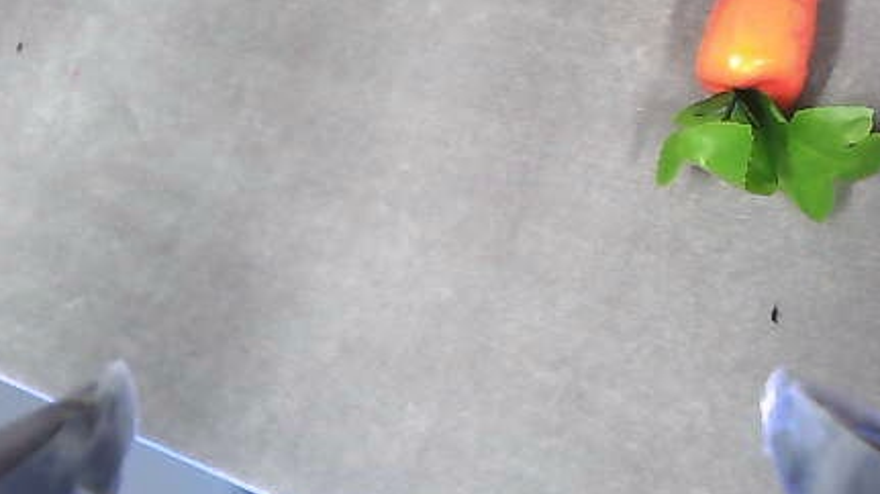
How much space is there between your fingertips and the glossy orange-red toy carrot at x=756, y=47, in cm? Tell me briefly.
Straight-line range from the fingertips to the glossy orange-red toy carrot at x=756, y=47: 23.3cm.
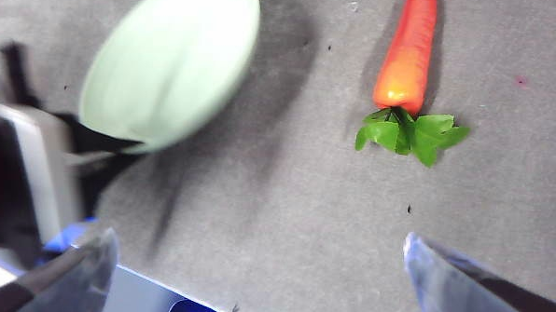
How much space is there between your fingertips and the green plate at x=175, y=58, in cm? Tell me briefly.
Straight-line range from the fingertips to the green plate at x=175, y=58: 30.9cm.
